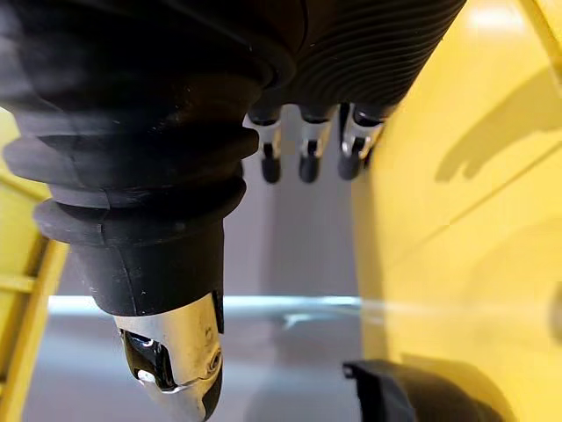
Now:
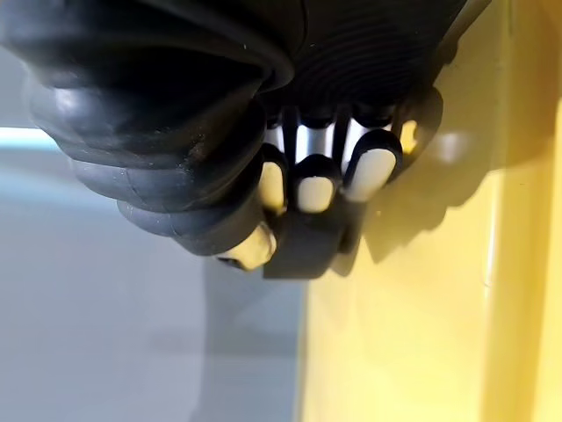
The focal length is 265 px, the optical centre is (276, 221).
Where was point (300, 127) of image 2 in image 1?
moved
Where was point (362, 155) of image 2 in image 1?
moved
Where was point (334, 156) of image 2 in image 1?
moved
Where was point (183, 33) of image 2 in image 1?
on the gripper
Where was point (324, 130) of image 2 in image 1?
moved
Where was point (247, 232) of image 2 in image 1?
on the gripper
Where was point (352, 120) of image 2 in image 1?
moved
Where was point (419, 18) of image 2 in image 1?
on the gripper
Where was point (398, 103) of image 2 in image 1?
on the gripper
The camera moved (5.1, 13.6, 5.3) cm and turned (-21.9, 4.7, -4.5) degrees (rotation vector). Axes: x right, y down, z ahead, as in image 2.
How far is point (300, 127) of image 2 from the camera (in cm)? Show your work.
Match in image 1: it moved, so can't triangulate
Depth ≈ 9.6 cm
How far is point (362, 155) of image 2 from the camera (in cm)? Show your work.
Match in image 1: it moved, so can't triangulate
Depth ≈ 9.3 cm
